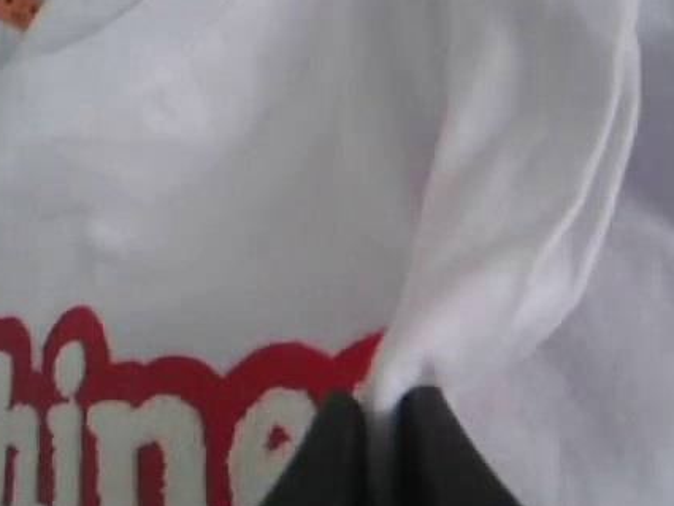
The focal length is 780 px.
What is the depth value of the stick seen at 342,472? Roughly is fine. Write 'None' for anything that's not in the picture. None
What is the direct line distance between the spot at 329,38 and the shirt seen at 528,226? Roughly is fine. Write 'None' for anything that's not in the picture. 4 in
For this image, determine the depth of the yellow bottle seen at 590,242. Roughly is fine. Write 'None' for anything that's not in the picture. None
